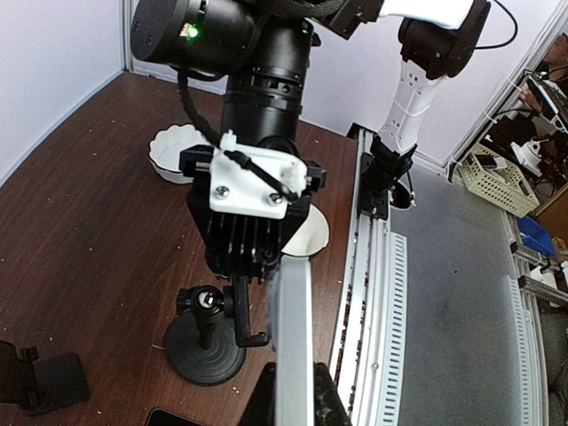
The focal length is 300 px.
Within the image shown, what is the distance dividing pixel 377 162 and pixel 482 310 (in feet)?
1.292

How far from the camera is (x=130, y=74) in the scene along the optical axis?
2.286 feet

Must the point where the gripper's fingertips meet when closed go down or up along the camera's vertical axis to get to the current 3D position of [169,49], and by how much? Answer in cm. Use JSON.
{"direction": "up", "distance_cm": 14.0}

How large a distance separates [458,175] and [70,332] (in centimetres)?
99.7

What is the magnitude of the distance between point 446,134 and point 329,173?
37.8cm

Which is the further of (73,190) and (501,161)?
(501,161)

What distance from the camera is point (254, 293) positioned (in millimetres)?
447

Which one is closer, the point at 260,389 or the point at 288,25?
the point at 260,389

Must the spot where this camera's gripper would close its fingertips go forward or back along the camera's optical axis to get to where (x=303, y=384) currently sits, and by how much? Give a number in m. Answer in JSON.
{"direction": "back", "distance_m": 0.036}

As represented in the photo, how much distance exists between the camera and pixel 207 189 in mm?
200

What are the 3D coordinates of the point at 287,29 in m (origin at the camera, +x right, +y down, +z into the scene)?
(-0.003, -0.126, 0.169)

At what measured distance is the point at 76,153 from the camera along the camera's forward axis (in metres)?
0.502

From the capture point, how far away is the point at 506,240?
2.305 feet

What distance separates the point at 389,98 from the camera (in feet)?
2.349

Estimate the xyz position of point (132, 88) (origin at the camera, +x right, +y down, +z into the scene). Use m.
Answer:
(-0.425, -0.355, 0.667)

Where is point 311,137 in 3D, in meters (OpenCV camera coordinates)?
(0.047, -0.207, 0.713)

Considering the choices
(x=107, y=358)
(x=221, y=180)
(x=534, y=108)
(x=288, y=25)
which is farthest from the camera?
(x=534, y=108)

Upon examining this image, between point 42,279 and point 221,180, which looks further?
point 42,279

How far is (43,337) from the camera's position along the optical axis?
306mm

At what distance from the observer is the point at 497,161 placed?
2.681ft

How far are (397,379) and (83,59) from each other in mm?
967

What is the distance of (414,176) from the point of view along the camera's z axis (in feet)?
2.418

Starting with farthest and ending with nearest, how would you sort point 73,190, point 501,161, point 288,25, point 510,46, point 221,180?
point 501,161, point 510,46, point 73,190, point 288,25, point 221,180

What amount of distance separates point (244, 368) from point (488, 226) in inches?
28.41

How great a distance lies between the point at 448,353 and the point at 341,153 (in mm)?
505

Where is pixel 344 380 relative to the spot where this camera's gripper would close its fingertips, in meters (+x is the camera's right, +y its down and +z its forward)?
(0.078, 0.184, 0.306)

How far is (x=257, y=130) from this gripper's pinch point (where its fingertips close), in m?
0.151
